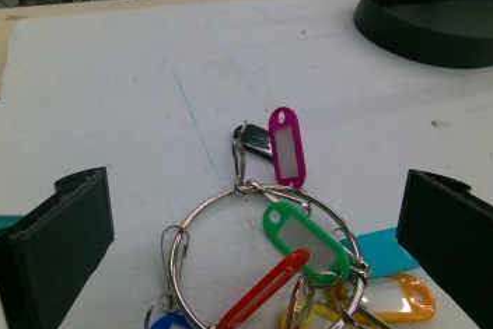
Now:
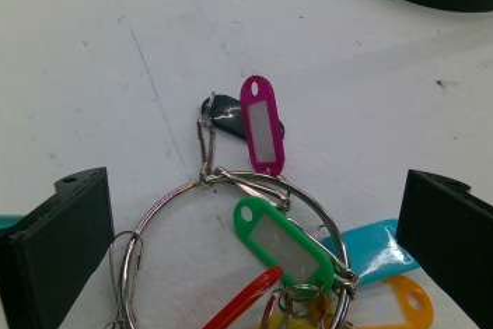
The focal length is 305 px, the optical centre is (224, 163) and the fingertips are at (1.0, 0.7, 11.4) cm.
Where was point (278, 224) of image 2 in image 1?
[302, 223]
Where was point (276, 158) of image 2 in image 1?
[299, 174]
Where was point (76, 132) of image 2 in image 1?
[128, 148]
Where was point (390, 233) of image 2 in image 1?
[394, 237]
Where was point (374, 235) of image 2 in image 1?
[381, 240]
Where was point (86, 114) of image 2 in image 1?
[136, 134]
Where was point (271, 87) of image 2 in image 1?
[295, 116]
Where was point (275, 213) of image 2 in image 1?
[299, 214]
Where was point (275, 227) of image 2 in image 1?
[299, 226]
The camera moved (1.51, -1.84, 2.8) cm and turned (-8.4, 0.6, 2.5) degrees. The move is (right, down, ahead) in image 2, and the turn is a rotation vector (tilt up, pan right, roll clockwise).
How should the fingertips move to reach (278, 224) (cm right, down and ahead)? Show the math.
In image 1: (302, 223)
Lens distortion: small
Corrected for the turn = (302, 223) rotated by (8.4, -0.6, -2.5) degrees = (299, 174)
Parallax in y = 174 - 224 = -50 px
Pixels from centre = 174 - 163 = 11 px
Depth = (focal length · move down - pixels from centre · move ahead) / parallax = (305 · (-1.84) - 11 · 2.8) / (-50) = (-561.2 - 30.8) / (-50) = -592 / (-50) = 11.8 cm
Right of the camera = (x - centre x) · depth / focal length = (278 - 224) · 11.8 / 305 = 2.1 cm
Down from the camera = (y - centre y) · depth / focal length = (224 - 163) · 11.8 / 305 = 2.4 cm
Offset = (right, down, depth) - fingertips = (2.1, 2.4, 11.8) - (1.0, 0.7, 11.4) = (1.1, 1.7, 0.4) cm
Would closing now pinch that exact spot? maybe
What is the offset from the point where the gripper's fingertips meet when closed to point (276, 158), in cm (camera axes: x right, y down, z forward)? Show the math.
In image 1: (299, 174)
Lens distortion: small
Corrected for the turn = (299, 174) rotated by (8.4, -0.6, -2.5) degrees = (296, 126)
Parallax in y = 126 - 158 = -32 px
Pixels from centre = 126 - 163 = -37 px
Depth = (focal length · move down - pixels from centre · move ahead) / parallax = (305 · (-1.84) - (-37) · 2.8) / (-32) = (-561.2 - (-103.6)) / (-32) = -457.6 / (-32) = 14.3 cm
Right of the camera = (x - centre x) · depth / focal length = (276 - 224) · 14.3 / 305 = 2.4 cm
Down from the camera = (y - centre y) · depth / focal length = (158 - 163) · 14.3 / 305 = -0.2 cm
Offset = (right, down, depth) - fingertips = (2.4, -0.2, 14.3) - (1.0, 0.7, 11.4) = (1.4, -0.9, 2.9) cm
Would closing now pinch that exact spot? no
